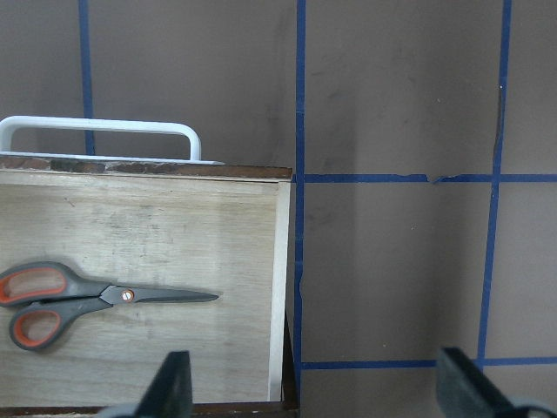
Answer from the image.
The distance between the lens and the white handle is thirty-three centimetres.
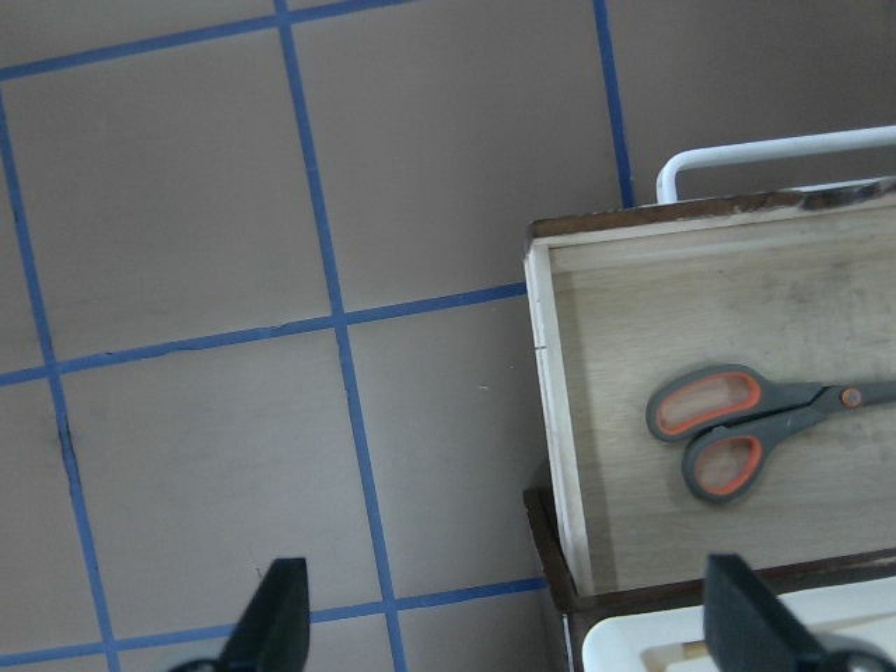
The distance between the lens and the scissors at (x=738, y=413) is thirty-nine centimetres.
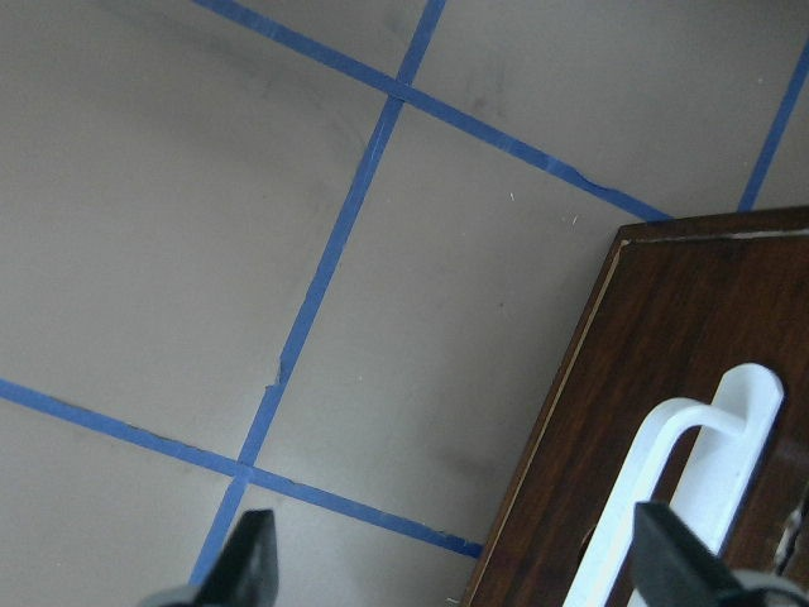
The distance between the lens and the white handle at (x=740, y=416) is twenty-one centimetres.
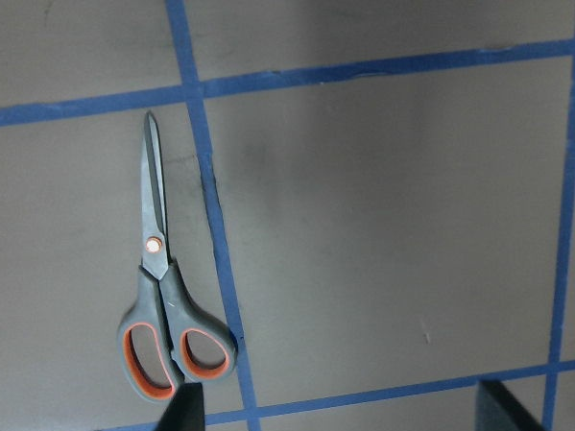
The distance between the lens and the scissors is thirty-one centimetres.
